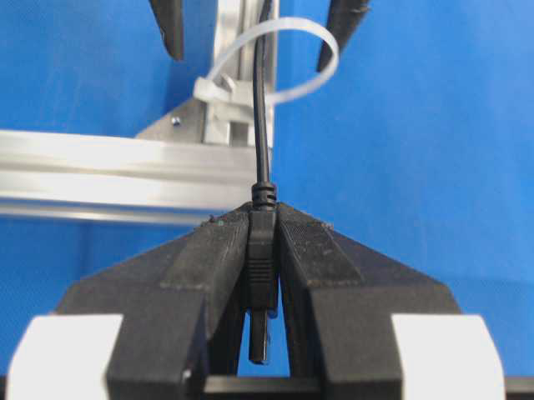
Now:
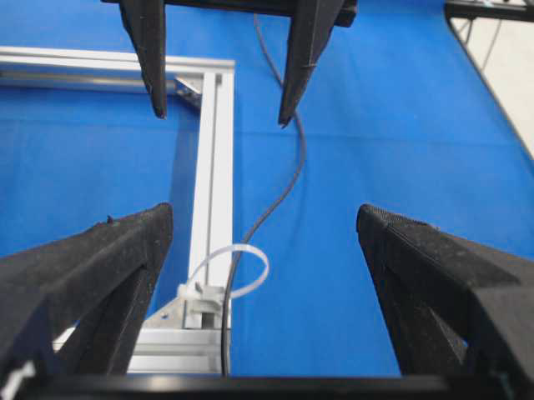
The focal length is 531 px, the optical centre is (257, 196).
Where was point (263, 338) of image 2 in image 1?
[315, 159]
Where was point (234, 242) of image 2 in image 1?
[282, 16]
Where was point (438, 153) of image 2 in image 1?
out of view
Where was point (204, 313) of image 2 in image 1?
[233, 123]
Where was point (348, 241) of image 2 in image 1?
[443, 23]
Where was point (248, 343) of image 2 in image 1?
[294, 165]
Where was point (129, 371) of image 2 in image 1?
[125, 203]
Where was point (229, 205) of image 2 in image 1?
out of view
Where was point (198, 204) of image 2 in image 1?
out of view
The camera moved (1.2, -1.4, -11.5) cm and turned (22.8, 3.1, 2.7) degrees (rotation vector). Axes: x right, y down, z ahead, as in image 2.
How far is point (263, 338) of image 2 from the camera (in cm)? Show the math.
In image 1: (315, 159)
Lens distortion: small
Corrected for the turn = (315, 159) rotated by (-22.8, -3.1, -2.7) degrees = (291, 374)
Disparity in y = 374 − 338 = 36 px
Pixels from centre = 374 − 196 = 178 px
Depth = (focal length × move down − pixels from centre × move ahead) ÷ disparity = (531 × (-1.4) − 178 × (-11.5)) ÷ 36 = (-743.4 − (-2047)) ÷ 36 = 1303.6 ÷ 36 = 36.2 cm
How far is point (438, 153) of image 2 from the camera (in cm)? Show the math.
In image 1: out of view, so can't triangulate
Depth by eye ≈ 53.5 cm
